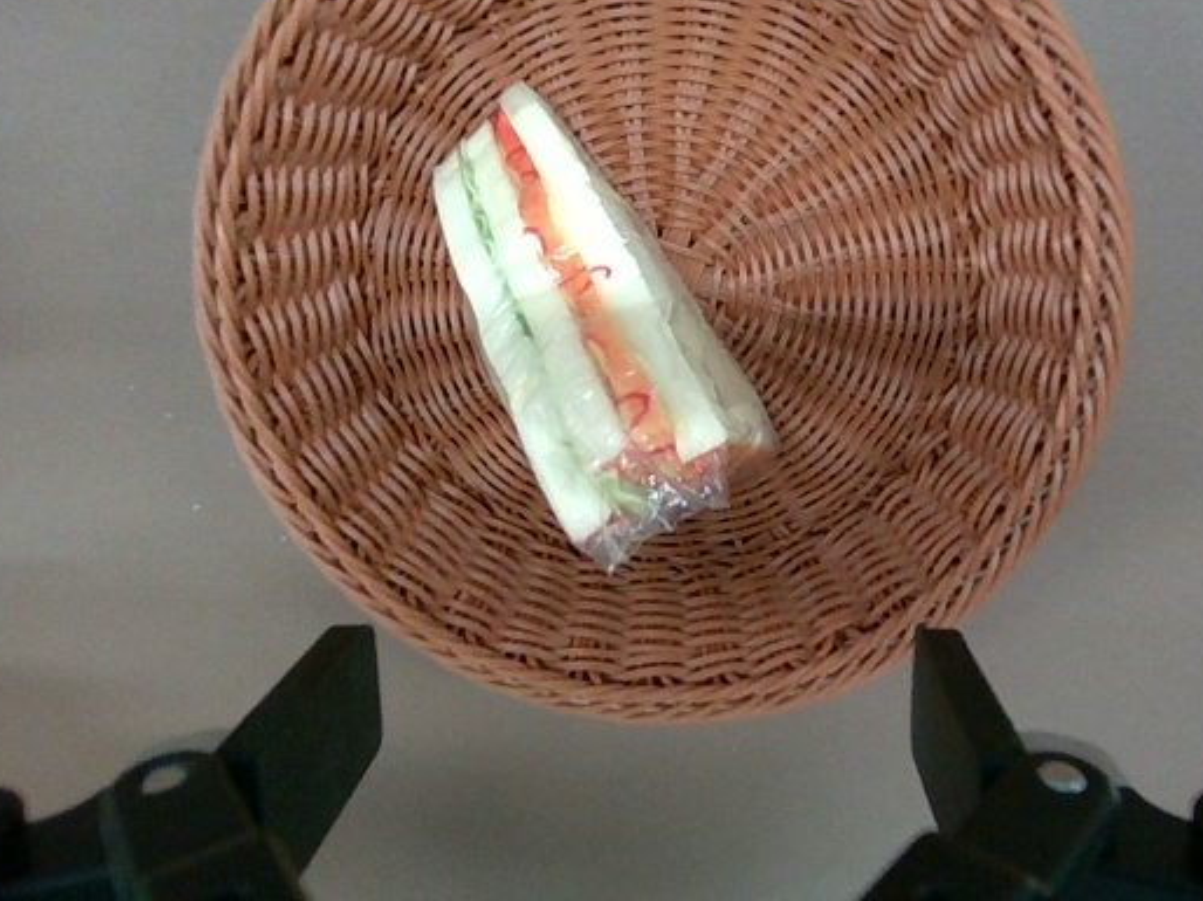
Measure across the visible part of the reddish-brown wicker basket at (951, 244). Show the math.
True size ≈ 28.9 cm
Edge pixels: (215, 389), (1107, 121)
Apparent size = sqrt((1107 - 215)^2 + (389 - 121)^2) = 931 px
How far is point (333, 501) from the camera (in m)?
0.308
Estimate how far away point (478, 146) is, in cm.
28.9
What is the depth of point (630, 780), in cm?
37.8
